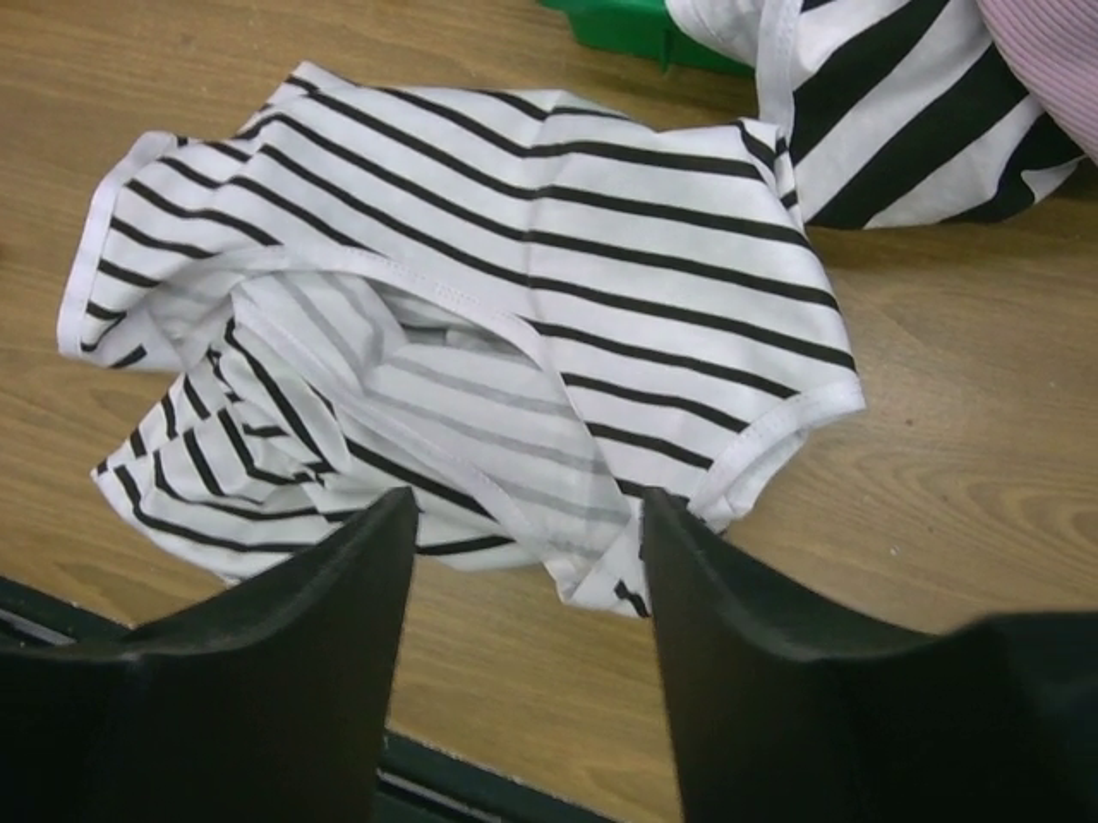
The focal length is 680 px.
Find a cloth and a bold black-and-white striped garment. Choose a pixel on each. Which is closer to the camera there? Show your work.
Cloth: at (1047, 42), depth ≈ 17.1 cm
Bold black-and-white striped garment: at (524, 307), depth ≈ 28.3 cm
Depths: 17.1 < 28.3
Closer: cloth
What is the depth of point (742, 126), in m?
0.231
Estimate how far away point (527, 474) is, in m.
0.262
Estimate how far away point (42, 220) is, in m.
0.365
